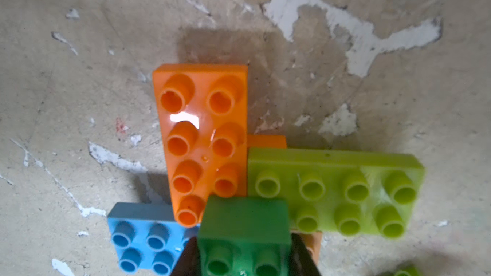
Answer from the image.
What's the fingertip-to-target distance if the target is the dark green brick at (246, 224)? [centimetres] Digits only.
1.5

